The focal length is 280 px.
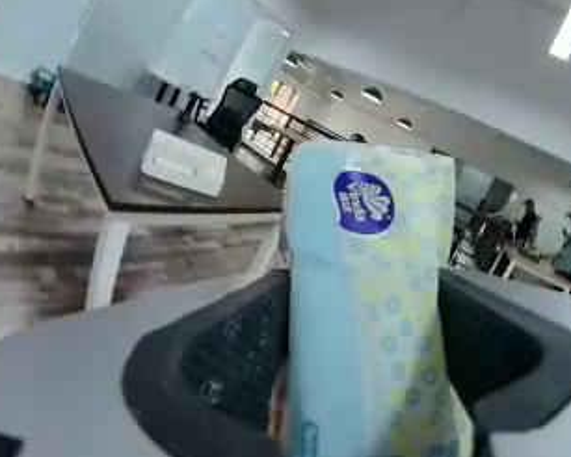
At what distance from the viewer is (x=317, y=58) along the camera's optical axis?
4.298 metres

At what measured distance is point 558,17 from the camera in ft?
5.445

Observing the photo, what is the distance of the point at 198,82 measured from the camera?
1525 millimetres

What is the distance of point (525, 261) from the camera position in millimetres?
2647

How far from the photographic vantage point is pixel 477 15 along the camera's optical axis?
266.8 cm

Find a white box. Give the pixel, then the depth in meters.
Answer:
(183, 164), 0.846 meters

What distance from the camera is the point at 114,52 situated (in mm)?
2926

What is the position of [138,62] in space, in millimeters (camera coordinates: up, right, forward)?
(2000, -2059, 3194)

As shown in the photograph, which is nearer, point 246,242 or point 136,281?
point 136,281

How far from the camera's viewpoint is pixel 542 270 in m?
2.468

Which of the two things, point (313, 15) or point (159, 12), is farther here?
point (313, 15)

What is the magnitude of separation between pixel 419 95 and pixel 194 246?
352.5 centimetres

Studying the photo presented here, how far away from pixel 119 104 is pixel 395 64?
3893mm

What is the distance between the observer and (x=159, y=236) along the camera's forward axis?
1.950 meters

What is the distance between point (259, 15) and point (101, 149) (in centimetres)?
433.1

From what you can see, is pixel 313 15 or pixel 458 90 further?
pixel 313 15

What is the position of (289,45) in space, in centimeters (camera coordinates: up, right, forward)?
(337.2, -7.9, 452.9)

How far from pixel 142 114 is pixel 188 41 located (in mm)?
2948
